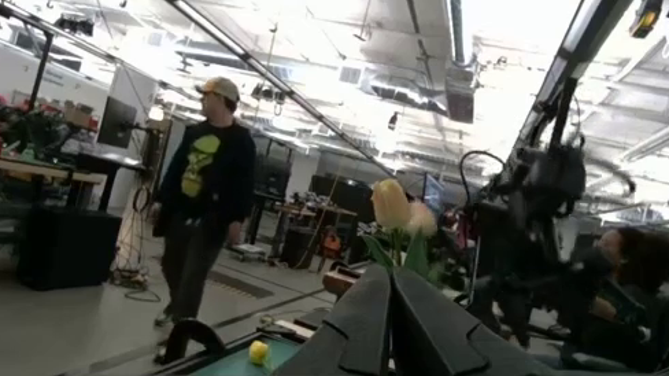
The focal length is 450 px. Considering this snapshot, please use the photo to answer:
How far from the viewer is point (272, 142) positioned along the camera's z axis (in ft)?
18.062

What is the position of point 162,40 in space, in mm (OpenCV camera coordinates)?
(-1878, -1609, 5008)

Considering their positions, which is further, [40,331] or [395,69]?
[395,69]

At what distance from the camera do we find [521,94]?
4.593 meters

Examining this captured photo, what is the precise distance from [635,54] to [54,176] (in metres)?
4.422

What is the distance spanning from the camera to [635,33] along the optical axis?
117.73 inches

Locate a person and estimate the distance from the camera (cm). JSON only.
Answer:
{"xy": [202, 195], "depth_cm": 237.6}

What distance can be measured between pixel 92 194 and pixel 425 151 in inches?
139.23

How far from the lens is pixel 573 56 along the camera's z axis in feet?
8.258

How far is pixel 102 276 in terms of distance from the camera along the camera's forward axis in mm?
3389

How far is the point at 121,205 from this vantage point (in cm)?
416.7

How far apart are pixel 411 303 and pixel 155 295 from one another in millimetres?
3754

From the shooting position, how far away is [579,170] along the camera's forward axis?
514 mm

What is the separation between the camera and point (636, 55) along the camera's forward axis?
339.6 cm

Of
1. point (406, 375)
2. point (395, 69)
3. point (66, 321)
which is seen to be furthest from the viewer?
point (395, 69)

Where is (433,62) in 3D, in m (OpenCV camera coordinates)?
(1.030, -1.292, 4.613)

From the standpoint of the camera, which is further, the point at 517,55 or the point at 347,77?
the point at 347,77

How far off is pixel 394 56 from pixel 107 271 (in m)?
3.384
